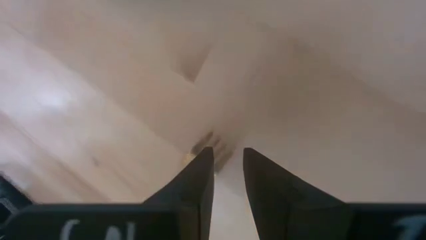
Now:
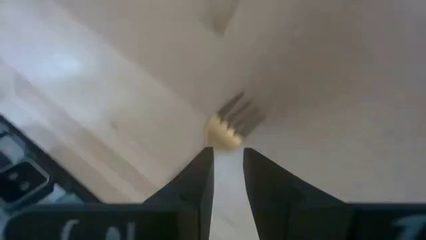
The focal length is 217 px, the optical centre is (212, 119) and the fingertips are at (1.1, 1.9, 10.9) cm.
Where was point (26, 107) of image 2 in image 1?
[3, 143]
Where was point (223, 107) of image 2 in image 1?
[196, 145]
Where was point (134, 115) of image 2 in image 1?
[113, 150]
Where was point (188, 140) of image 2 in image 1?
[165, 174]
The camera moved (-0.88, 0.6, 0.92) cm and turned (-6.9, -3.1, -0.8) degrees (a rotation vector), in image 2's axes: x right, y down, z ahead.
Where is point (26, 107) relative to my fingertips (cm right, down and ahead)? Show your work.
Same point in image 1: (3, 143)
Lens distortion: small
Corrected for the turn = (3, 143) rotated by (6.9, 3.1, 0.8) degrees = (25, 114)
Shift in y = 114 - 107 = 7 px, too small to triangulate
Estimated depth ≈ 23.3 cm
Right of the camera ≈ -20.3 cm
Down from the camera ≈ -1.3 cm
Offset = (right, down, depth) - fingertips = (-20.3, -1.3, 23.3) - (1.1, 1.9, 10.9) = (-21.4, -3.2, 12.4) cm
Is that point where the fingertips would close? no
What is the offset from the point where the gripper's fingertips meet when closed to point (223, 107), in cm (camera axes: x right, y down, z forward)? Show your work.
Same point in image 1: (196, 145)
Lens distortion: small
Corrected for the turn = (196, 145) rotated by (6.9, 3.1, 0.8) degrees = (208, 119)
Shift in x = 208 - 223 = -15 px
Pixels from centre = 208 - 212 = -4 px
Depth = (focal length * move right - pixels from centre * move ahead) / shift = (217 * (-0.88) - (-4) * 0.92) / (-15) = (-190.96 - (-3.68)) / (-15) = -187.28 / (-15) = 12.5 cm
Right of the camera = (x - centre x) * depth / focal length = (223 - 212) * 12.5 / 217 = 0.6 cm
Down from the camera = (y - centre y) * depth / focal length = (107 - 119) * 12.5 / 217 = -0.7 cm
Offset = (right, down, depth) - fingertips = (0.6, -0.7, 12.5) - (1.1, 1.9, 10.9) = (-0.5, -2.6, 1.6) cm
Is that point where the fingertips would close? no
